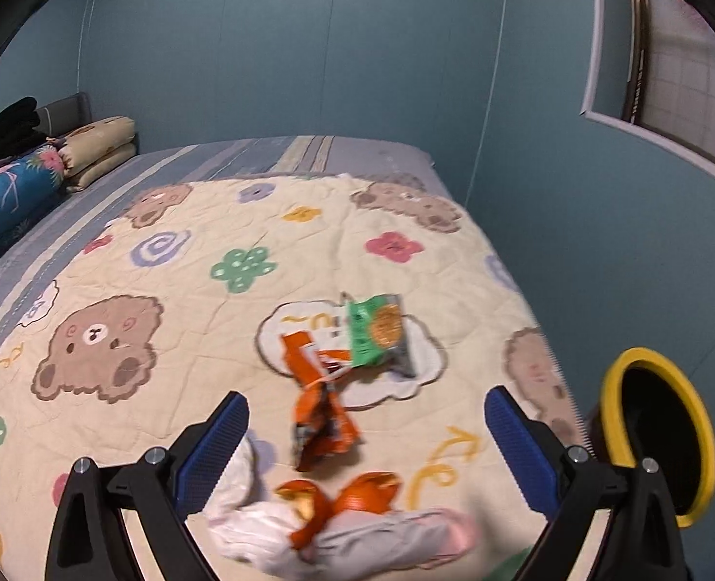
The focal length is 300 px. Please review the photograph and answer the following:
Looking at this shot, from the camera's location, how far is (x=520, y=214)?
102.1cm

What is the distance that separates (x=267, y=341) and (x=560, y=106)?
1107 millimetres

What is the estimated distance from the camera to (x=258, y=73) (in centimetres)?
120.3

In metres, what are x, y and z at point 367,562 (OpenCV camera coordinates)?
(0.004, 0.150, 0.114)

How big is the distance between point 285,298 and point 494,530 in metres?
0.326

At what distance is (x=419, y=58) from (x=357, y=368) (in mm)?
1544

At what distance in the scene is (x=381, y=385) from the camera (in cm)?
27.2

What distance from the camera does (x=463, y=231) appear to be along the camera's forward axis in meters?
0.517

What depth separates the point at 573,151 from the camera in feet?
2.188

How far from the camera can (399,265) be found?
0.414m

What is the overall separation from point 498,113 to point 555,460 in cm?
158.0

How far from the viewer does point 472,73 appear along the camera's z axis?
1156mm

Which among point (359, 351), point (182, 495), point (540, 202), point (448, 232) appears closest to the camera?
point (182, 495)

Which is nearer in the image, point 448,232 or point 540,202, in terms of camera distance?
point 448,232

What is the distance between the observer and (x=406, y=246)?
449mm

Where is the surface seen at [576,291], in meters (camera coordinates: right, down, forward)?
(0.617, -0.008, 0.680)

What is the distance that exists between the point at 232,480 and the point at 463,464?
0.600 ft

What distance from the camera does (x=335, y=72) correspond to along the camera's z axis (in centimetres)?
121.7

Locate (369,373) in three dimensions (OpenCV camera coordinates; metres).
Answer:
(0.012, 0.080, 0.281)

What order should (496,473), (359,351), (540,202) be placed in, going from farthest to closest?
(540,202)
(359,351)
(496,473)

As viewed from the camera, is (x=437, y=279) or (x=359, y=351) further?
(x=437, y=279)

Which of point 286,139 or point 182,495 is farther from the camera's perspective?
point 286,139

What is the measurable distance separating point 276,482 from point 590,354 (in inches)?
30.66
